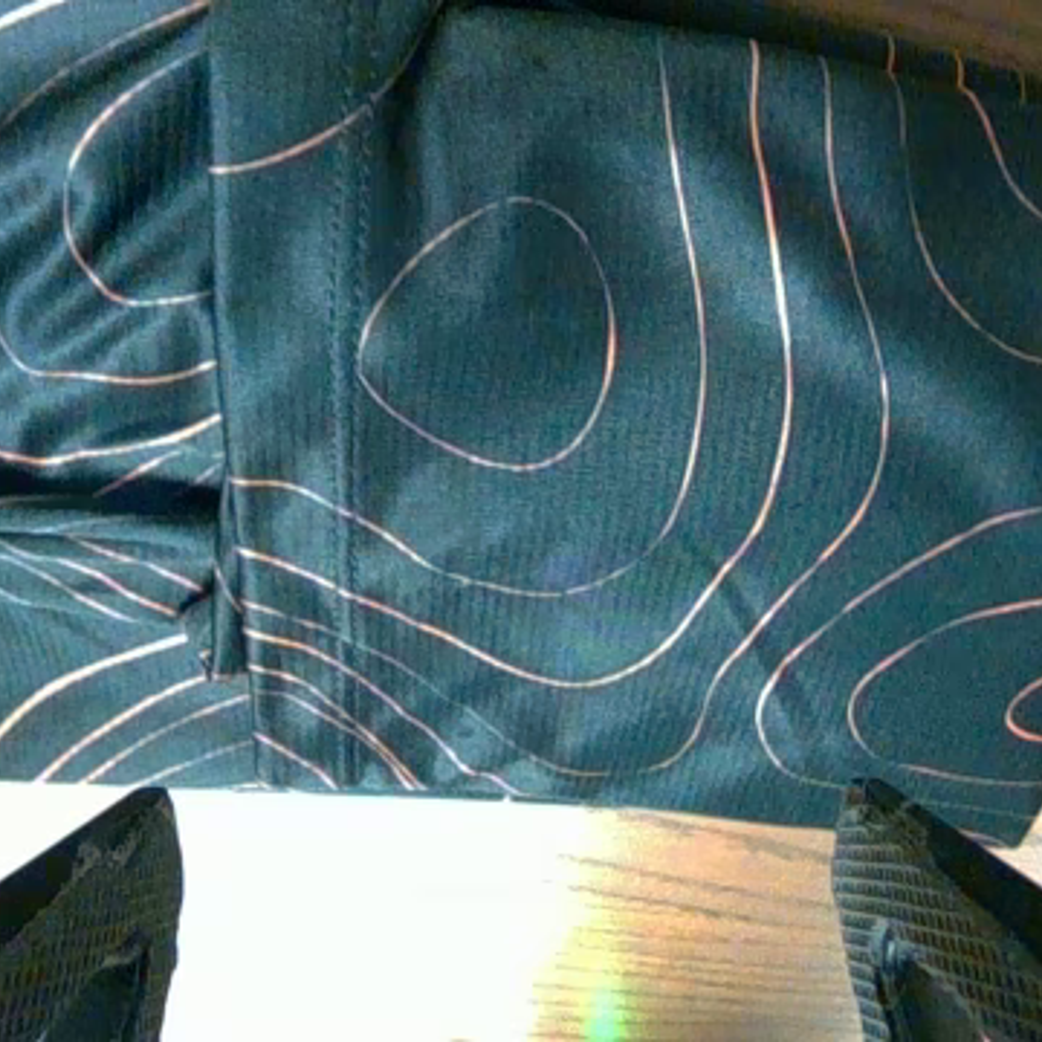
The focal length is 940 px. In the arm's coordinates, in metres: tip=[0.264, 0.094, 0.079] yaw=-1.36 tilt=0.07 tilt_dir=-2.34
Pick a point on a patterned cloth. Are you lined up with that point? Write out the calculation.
Patterned cloth: pixel (481, 400)
Where the gripper would land: (486, 501)
Offset right in the image ≈ -0.001 m
Offset up in the image ≈ 0.018 m
Image right, in the arm's axes = (cos(yaw), sin(yaw)) = (cos(-1.36), sin(-1.36)) = (0.209, -0.978)
Image up, in the arm's axes = (-sin(yaw), cos(yaw)) = (0.978, 0.209)
Move = offset right × image right + offset up × image up = -0.001 × (0.209, -0.978) + 0.018 × (0.978, 0.209) = (0.017, 0.005) m
New position = tip + move = (0.264, 0.094) + (0.017, 0.005) = (0.281, 0.099) m
Length of the move = √(0.017² + 0.005²) = 0.018 m
Lined up (within 0.02 m)? 0.018 < 0.02, so yes
